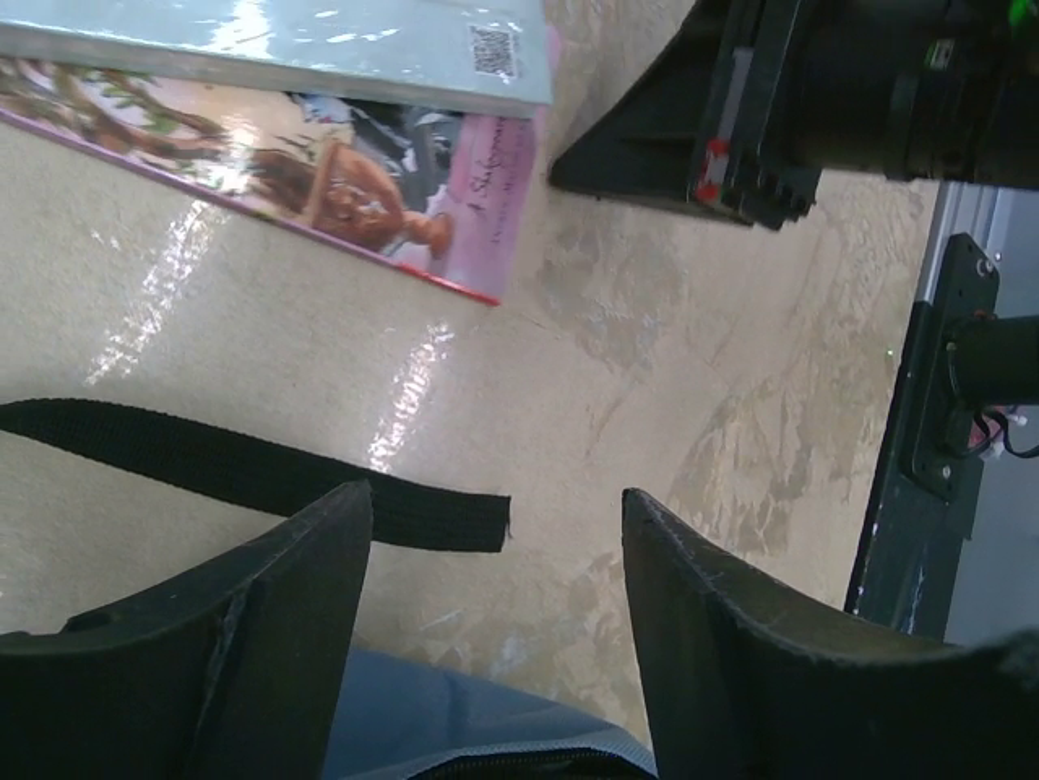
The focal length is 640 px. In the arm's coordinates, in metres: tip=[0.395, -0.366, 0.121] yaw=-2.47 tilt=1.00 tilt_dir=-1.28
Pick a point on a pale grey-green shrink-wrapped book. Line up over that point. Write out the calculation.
Pale grey-green shrink-wrapped book: at (460, 56)
Going straight down, the gripper lands at: (365, 474)
Gap right in the image ≈ 0.027 m
Gap up in the image ≈ 0.160 m
Image right, in the arm's axes = (cos(yaw), sin(yaw)) = (cos(-2.47), sin(-2.47)) = (-0.783, -0.622)
Image up, in the arm's axes = (-sin(yaw), cos(yaw)) = (0.622, -0.783)
Move = gap right × image right + gap up × image up = 0.027 × (-0.783, -0.622) + 0.160 × (0.622, -0.783) = (0.078, -0.142) m
Target = tip + move = (0.395, -0.366) + (0.078, -0.142) = (0.473, -0.508) m
Length of the move = √(0.078² + (-0.142)²) = 0.162 m
Lined up before the move (within 0.02 m)? 0.162 ≥ 0.02, so no
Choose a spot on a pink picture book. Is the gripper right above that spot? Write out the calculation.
Pink picture book: at (413, 187)
Going straight down, the gripper lands at: (365, 474)
Gap right in the image ≈ 0.016 m
Gap up in the image ≈ 0.113 m
Image right, in the arm's axes = (cos(yaw), sin(yaw)) = (cos(-2.47), sin(-2.47)) = (-0.783, -0.622)
Image up, in the arm's axes = (-sin(yaw), cos(yaw)) = (0.622, -0.783)
Move = gap right × image right + gap up × image up = 0.016 × (-0.783, -0.622) + 0.113 × (0.622, -0.783) = (0.058, -0.098) m
Target = tip + move = (0.395, -0.366) + (0.058, -0.098) = (0.453, -0.464) m
Length of the move = √(0.058² + (-0.098)²) = 0.114 m
Lined up (within 0.02 m)? 0.114 ≥ 0.02, so no
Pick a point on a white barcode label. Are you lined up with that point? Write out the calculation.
White barcode label: at (492, 44)
Going straight down, the gripper lands at: (365, 474)
Gap right in the image ≈ 0.040 m
Gap up in the image ≈ 0.170 m
Image right, in the arm's axes = (cos(yaw), sin(yaw)) = (cos(-2.47), sin(-2.47)) = (-0.783, -0.622)
Image up, in the arm's axes = (-sin(yaw), cos(yaw)) = (0.622, -0.783)
Move = gap right × image right + gap up × image up = 0.040 × (-0.783, -0.622) + 0.170 × (0.622, -0.783) = (0.074, -0.158) m
Target = tip + move = (0.395, -0.366) + (0.074, -0.158) = (0.469, -0.524) m
Length of the move = √(0.074² + (-0.158)²) = 0.174 m
Lined up (within 0.02 m)? 0.174 ≥ 0.02, so no
